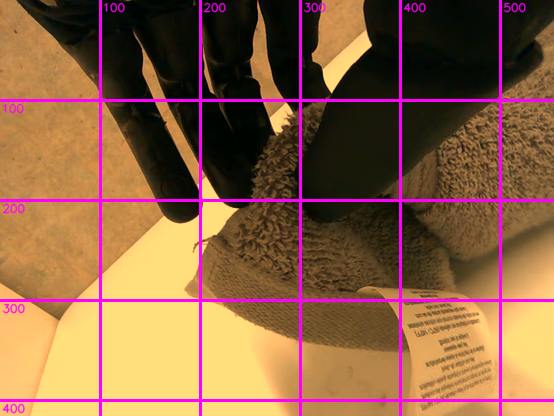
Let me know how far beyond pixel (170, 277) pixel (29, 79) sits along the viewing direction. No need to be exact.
Approx. 8 cm
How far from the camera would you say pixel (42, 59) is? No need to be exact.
Approx. 55 cm
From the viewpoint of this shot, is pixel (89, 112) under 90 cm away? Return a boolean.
True
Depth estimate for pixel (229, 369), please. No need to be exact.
Approx. 28 cm
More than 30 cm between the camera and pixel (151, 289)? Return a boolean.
True
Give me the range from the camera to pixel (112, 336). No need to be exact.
Approx. 45 cm
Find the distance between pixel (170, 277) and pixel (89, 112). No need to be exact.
Approx. 35 cm
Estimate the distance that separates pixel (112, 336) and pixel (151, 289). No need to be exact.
Approx. 8 cm
